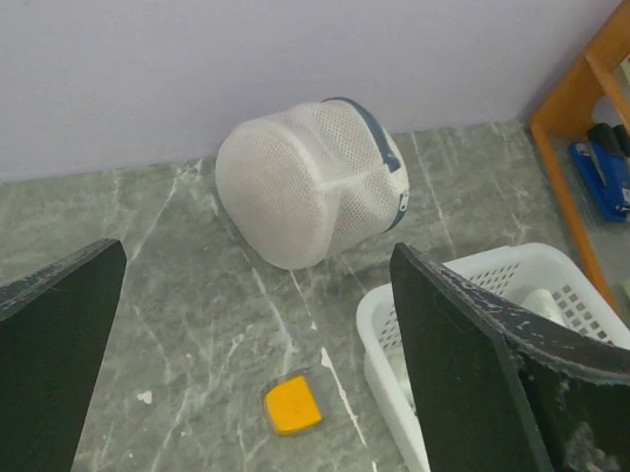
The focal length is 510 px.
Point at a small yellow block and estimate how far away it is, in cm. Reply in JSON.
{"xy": [290, 402], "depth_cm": 45.6}
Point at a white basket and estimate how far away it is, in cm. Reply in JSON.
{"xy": [510, 271], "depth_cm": 52.4}
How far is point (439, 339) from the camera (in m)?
0.106
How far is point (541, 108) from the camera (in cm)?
79.3
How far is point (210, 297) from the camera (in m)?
0.526
